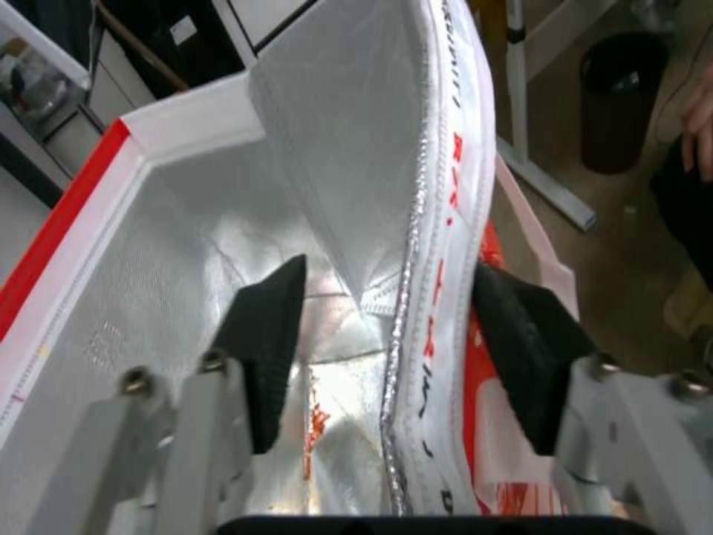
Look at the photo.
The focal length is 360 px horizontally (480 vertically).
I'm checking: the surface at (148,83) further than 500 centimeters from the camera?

no

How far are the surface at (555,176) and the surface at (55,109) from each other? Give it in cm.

approximately 181.4 centimeters

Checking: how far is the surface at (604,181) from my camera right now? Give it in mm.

approximately 1209 millimeters

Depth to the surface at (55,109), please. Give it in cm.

approximately 129.1 centimeters

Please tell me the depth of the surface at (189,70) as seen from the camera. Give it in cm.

approximately 227.5 centimeters

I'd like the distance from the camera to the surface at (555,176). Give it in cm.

approximately 129.0 centimeters

